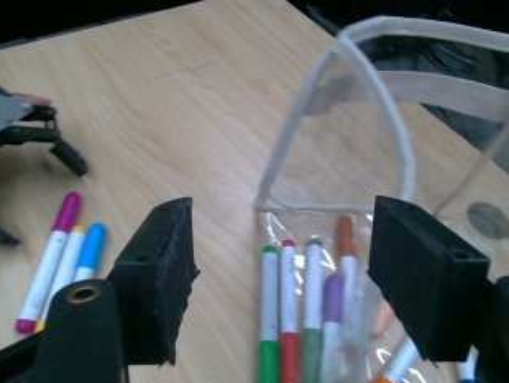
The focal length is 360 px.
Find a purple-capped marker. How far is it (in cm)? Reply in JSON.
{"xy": [32, 309], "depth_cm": 28.5}
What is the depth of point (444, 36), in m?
0.25
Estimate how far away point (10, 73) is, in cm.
46.4
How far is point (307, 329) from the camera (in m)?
0.30
